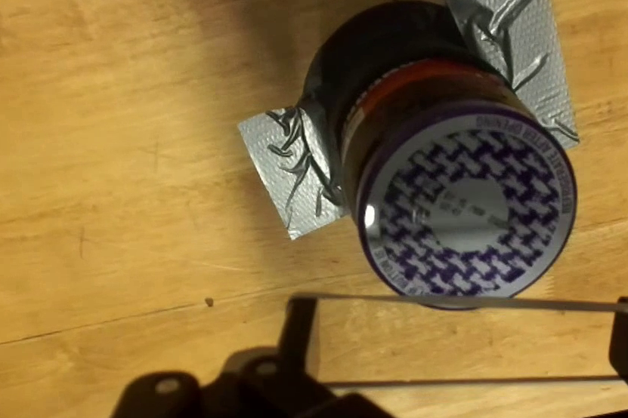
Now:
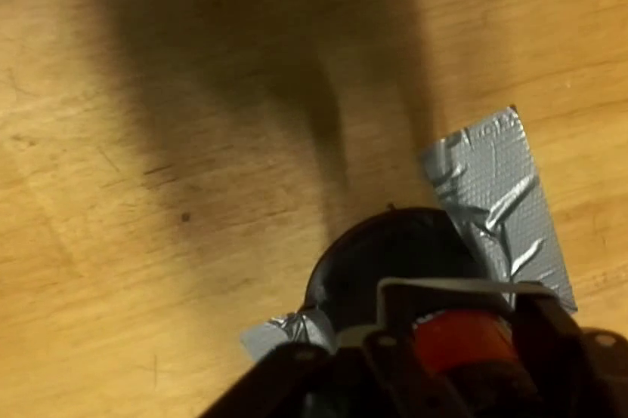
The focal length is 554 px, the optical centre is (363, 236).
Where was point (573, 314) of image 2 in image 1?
[574, 146]
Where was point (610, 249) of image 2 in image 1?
[616, 74]
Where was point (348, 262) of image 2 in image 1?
[346, 47]
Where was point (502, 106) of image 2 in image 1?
out of view
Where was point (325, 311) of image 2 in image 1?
[320, 101]
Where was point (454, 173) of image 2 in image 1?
out of view
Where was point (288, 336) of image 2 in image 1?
[284, 133]
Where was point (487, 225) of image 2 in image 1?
[490, 28]
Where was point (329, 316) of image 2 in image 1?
[323, 107]
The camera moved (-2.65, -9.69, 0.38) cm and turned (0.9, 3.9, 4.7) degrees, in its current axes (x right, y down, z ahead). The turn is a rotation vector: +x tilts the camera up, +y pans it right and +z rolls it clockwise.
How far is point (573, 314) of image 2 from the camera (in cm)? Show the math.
In image 1: (574, 146)
Lens distortion: small
Without the rotation = (574, 146) rotated by (-0.9, -3.9, -4.7) degrees = (524, 142)
Shift in y = 142 - 314 = -172 px
Pixels from centre = 142 - 236 = -94 px
Depth = (focal length * move down - pixels from centre * move ahead) / shift = (554 * (-9.69) - (-94) * 0.38) / (-172) = (-5368.26 - (-35.72)) / (-172) = -5332.54 / (-172) = 31.0 cm
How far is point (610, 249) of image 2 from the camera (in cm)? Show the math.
In image 1: (616, 74)
Lens distortion: small
Without the rotation = (616, 74) rotated by (-0.9, -3.9, -4.7) degrees = (558, 70)
Shift in y = 70 - 249 = -179 px
Pixels from centre = 70 - 236 = -166 px
Depth = (focal length * move down - pixels from centre * move ahead) / shift = (554 * (-9.69) - (-166) * 0.38) / (-179) = (-5368.26 - (-63.08)) / (-179) = -5305.18 / (-179) = 29.6 cm
